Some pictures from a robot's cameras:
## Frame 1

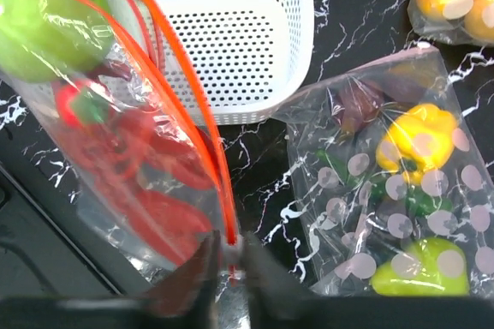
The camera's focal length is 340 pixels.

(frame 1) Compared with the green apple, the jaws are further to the left in the image.
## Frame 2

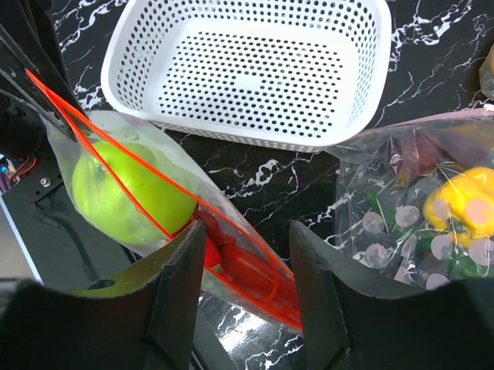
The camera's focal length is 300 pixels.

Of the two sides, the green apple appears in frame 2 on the left.
